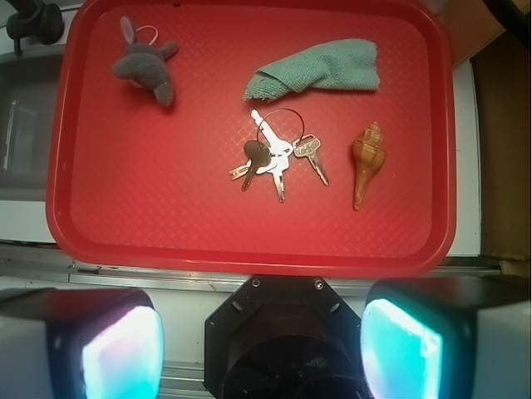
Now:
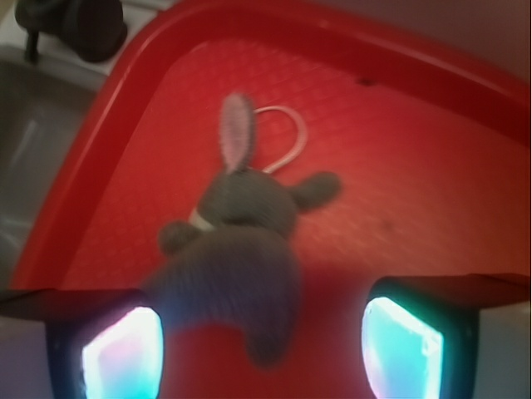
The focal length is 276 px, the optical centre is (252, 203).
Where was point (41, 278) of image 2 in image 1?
[66, 131]
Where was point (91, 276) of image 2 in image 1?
[89, 126]
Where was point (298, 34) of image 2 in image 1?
out of view
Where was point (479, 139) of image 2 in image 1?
[226, 9]
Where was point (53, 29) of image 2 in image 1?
[32, 28]
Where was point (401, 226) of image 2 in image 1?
[206, 50]
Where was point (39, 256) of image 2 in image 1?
[63, 118]
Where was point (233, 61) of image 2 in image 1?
[120, 16]
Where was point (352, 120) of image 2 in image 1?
[175, 21]
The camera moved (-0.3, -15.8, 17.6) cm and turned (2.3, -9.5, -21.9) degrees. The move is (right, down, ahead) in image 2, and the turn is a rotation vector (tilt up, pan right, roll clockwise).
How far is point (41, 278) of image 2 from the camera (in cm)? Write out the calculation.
Match in image 1: (66, 131)
Lens distortion: too large to triangulate
Depth by eye ~ 12.6 cm
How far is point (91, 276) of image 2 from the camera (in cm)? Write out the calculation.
Match in image 1: (89, 126)
Lens distortion: too large to triangulate
Depth by eye ~ 13.4 cm
